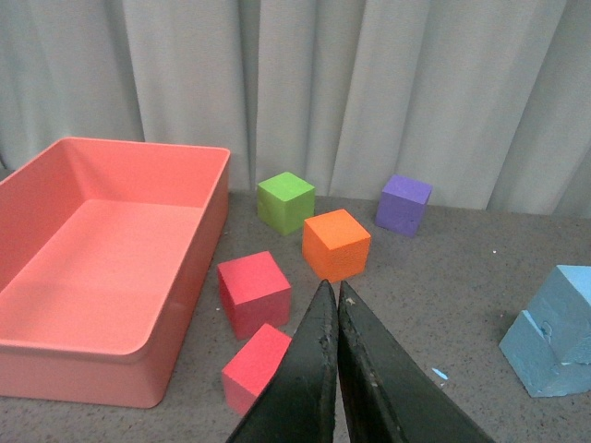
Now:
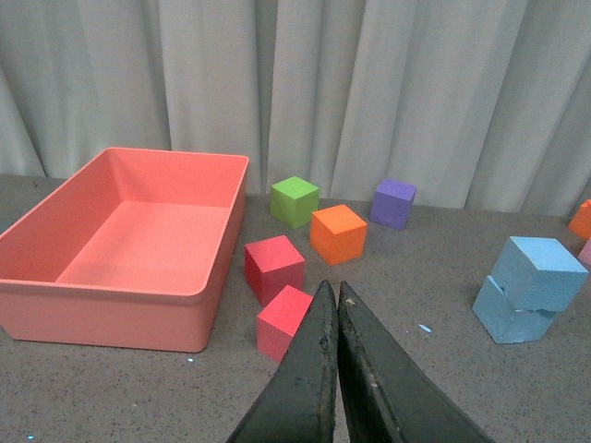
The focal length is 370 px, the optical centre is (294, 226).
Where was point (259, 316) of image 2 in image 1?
[226, 369]
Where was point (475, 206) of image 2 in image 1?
[500, 206]
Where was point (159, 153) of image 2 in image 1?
[125, 144]
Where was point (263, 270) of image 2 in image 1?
[237, 302]
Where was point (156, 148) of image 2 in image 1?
[123, 137]
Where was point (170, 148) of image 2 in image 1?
[141, 136]
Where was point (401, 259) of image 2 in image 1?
[411, 276]
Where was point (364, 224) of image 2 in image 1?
[367, 236]
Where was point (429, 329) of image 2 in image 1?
[446, 376]
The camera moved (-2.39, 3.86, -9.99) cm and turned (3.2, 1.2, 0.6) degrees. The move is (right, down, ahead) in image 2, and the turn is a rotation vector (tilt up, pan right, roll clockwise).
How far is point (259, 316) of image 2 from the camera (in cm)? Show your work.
Same point in image 1: (226, 369)
Lens distortion: small
With the camera's turn undone = (226, 369) rotated by (-3.2, -1.2, -0.6) degrees = (218, 395)
Disparity in y = 395 − 316 = 79 px
Pixels from centre = 395 − 226 = 169 px
Depth = (focal length × move down − pixels from centre × move ahead) / disparity = (370 × 3.86 − 169 × (-9.99)) / 79 = (1428.2 − (-1688.31)) / 79 = 3116.51 / 79 = 39.4 cm
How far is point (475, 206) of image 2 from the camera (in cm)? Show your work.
Same point in image 1: (500, 206)
Lens distortion: small
With the camera's turn undone = (500, 206) rotated by (-3.2, -1.2, -0.6) degrees = (490, 225)
Disparity in y = 225 − 206 = 19 px
Pixels from centre = 225 − 226 = -1 px
Depth = (focal length × move down − pixels from centre × move ahead) / disparity = (370 × 3.86 − (-1) × (-9.99)) / 19 = (1428.2 − 9.99) / 19 = 1418.21 / 19 = 74.6 cm
